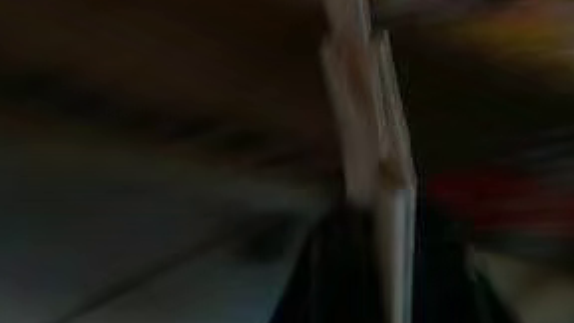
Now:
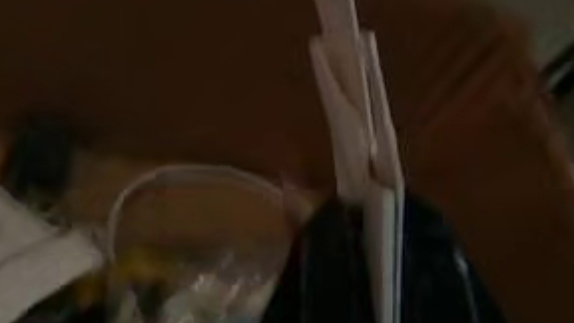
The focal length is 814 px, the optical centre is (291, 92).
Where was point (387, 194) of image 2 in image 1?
on the gripper
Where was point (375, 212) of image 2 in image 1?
on the gripper
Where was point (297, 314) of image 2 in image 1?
on the gripper
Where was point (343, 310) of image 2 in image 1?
on the gripper
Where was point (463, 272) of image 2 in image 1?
on the gripper
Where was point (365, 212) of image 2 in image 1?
on the gripper
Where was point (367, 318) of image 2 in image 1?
on the gripper
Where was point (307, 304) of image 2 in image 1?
on the gripper
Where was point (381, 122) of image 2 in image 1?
on the gripper
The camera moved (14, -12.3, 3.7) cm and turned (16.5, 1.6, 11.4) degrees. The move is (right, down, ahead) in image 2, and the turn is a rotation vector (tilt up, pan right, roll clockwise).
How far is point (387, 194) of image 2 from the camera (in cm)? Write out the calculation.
In image 1: it moves with the camera, so can't triangulate
Estimated depth ≈ 9.1 cm
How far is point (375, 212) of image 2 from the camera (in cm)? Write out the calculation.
In image 1: it moves with the camera, so can't triangulate
Estimated depth ≈ 9.1 cm
